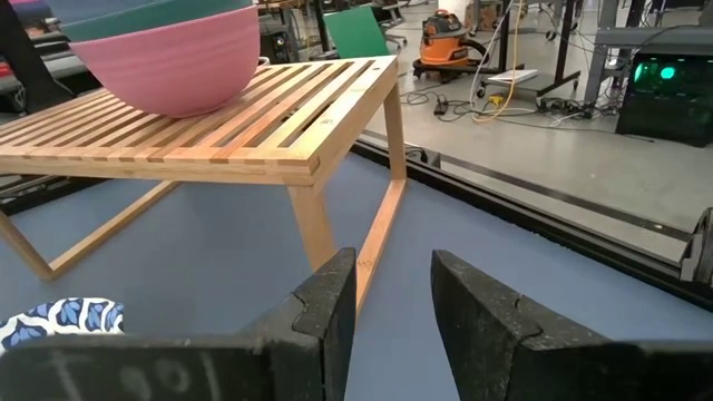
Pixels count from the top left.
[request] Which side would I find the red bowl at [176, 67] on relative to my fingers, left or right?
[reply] Going by the photo, left.
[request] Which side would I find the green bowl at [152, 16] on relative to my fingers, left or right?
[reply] Going by the photo, left.
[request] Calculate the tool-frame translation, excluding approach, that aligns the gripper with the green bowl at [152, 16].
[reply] It's 15.9 centimeters to the left and 9.0 centimeters up in the gripper's frame.
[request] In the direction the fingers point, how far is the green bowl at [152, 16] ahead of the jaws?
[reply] Looks like 18.5 centimeters.
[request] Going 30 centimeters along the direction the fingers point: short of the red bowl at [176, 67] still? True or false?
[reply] False.
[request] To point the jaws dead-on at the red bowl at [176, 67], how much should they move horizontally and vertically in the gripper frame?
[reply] To center the red bowl at [176, 67] on the tool axis, the gripper moves 14.9 centimeters to the left and 5.6 centimeters up.
